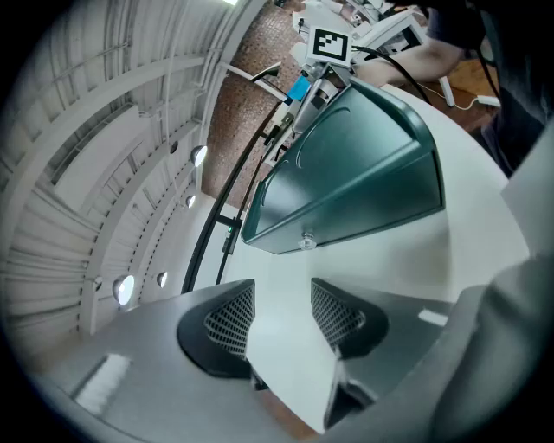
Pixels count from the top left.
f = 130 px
<question>Give the depth of the point at (222, 170) relative to the camera.
1) 2147mm
2) 3836mm</question>
<answer>2) 3836mm</answer>
<question>Less than 1000mm between the lens and the point at (262, 118)?
1) Yes
2) No</question>
<answer>2) No</answer>
<question>Please identify which of the point at (351, 218) and the point at (300, 122) is nearest the camera.
1) the point at (300, 122)
2) the point at (351, 218)</question>
<answer>2) the point at (351, 218)</answer>
